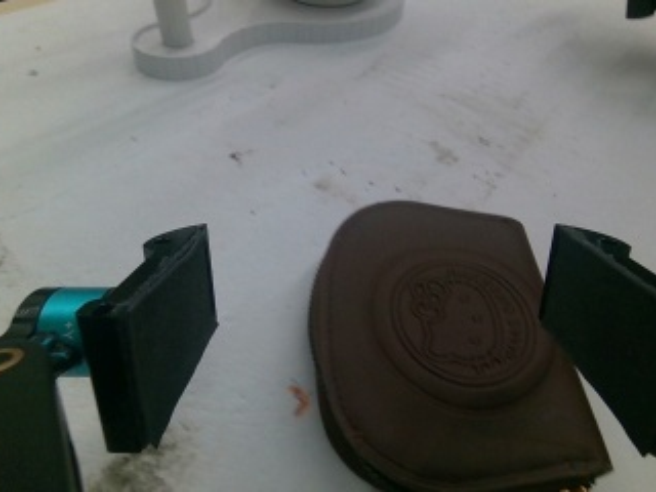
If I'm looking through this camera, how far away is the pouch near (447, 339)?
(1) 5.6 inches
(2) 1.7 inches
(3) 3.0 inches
(1) 5.6 inches
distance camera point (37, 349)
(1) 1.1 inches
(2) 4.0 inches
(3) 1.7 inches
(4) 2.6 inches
(4) 2.6 inches
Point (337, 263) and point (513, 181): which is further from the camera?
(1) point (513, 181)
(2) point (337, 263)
(1) point (513, 181)
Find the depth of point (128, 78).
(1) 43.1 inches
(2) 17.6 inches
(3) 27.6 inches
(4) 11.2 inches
(4) 11.2 inches
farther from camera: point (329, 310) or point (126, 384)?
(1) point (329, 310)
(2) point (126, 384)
(1) point (329, 310)
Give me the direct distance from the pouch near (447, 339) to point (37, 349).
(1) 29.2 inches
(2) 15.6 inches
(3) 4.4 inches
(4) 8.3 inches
(3) 4.4 inches
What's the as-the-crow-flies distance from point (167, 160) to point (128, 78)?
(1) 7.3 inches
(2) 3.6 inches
(2) 3.6 inches
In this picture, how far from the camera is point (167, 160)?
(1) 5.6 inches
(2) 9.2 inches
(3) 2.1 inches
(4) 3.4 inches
(2) 9.2 inches
